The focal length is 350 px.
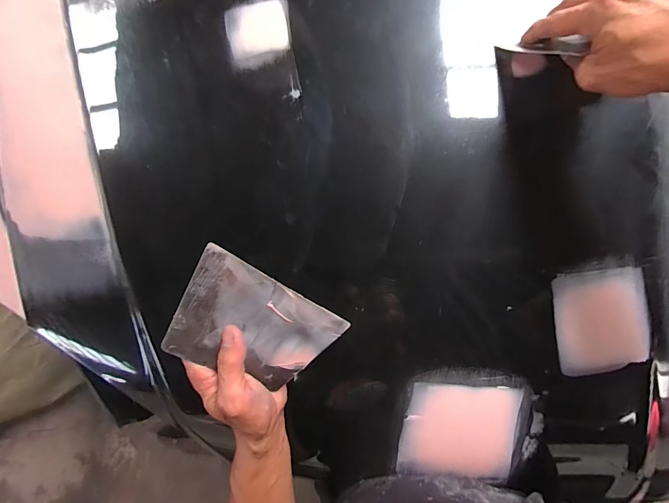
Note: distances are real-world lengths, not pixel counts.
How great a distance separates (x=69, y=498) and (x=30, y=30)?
1554mm

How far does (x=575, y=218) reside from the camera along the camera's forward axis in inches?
13.34

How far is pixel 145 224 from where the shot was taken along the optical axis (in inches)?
14.61

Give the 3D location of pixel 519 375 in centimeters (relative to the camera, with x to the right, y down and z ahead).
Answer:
(18.5, 12.4, 35.1)

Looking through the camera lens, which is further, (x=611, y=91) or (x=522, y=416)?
(x=522, y=416)

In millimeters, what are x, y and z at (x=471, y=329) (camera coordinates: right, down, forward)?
(137, 78, 351)

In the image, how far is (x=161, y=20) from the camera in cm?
37.1

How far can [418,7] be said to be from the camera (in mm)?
358

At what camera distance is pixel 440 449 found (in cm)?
37.3

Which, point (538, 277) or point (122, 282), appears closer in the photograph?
point (538, 277)

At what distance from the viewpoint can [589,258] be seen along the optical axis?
1.128ft

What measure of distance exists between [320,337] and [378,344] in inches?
2.70

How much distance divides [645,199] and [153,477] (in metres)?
1.595

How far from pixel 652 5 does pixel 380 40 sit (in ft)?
0.702

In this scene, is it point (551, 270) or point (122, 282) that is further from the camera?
point (122, 282)

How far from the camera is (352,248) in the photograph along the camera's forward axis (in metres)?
0.358

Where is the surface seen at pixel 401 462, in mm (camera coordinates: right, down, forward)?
(72, 227, 378)

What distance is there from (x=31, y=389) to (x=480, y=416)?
133.5 centimetres

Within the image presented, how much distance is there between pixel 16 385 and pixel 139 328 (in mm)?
1064

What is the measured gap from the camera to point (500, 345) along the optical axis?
13.79 inches

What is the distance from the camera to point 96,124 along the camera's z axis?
38.3cm
